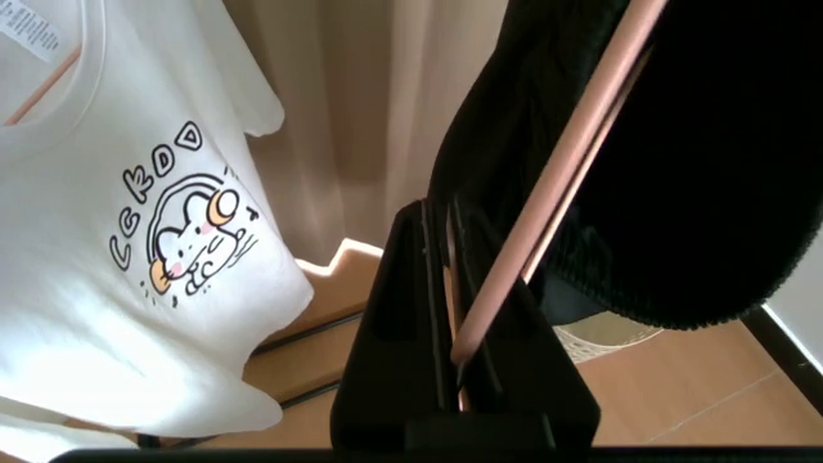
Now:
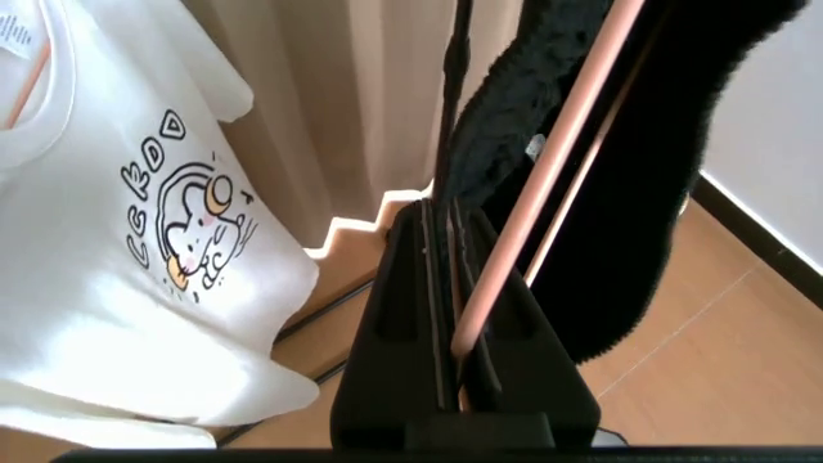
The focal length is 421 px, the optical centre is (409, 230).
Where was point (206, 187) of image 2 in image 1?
[211, 198]
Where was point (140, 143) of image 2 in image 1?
[152, 149]
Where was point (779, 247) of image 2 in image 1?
[802, 360]
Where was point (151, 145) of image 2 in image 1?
[162, 152]
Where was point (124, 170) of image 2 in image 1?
[127, 172]
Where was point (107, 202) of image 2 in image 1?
[99, 200]
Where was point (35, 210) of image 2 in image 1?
[26, 201]
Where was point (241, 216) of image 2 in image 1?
[241, 231]
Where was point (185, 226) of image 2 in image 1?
[180, 232]
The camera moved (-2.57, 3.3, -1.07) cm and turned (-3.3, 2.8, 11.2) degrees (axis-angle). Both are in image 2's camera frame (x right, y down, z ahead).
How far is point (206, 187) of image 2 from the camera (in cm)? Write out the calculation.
In image 1: (211, 198)
Lens distortion: small
Corrected for the turn = (211, 198) rotated by (3.3, -2.8, -11.2) degrees = (180, 215)
Parallax in y = 215 - 187 = 28 px
Pixels from centre = 215 - 230 = -15 px
Depth = (focal length * move down - pixels from centre * move ahead) / parallax = (421 * 3.3 - (-15) * (-1.07)) / 28 = (1389.3 - 16.05) / 28 = 1373.25 / 28 = 49.0 cm
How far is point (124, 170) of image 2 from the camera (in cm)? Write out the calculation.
In image 1: (127, 172)
Lens distortion: small
Corrected for the turn = (127, 172) rotated by (3.3, -2.8, -11.2) degrees = (86, 205)
Parallax in x = 86 - 124 = -38 px
Pixels from centre = 86 - 409 = -323 px
Depth = (focal length * move right - pixels from centre * move ahead) / parallax = (421 * (-2.57) - (-323) * (-1.07)) / (-38) = (-1081.97 - 345.61) / (-38) = -1427.58 / (-38) = 37.6 cm
